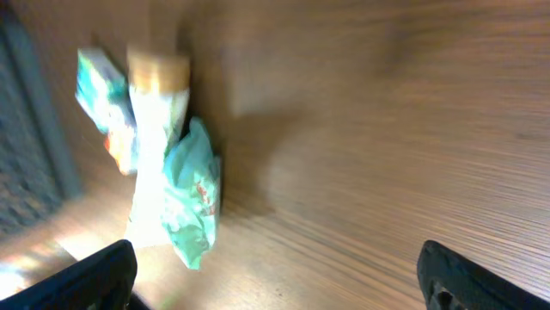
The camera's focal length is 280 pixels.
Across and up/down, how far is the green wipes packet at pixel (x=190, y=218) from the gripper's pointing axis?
Left by 7.3 cm, down by 8.1 cm

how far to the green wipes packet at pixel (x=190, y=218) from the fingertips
About 16.7 cm

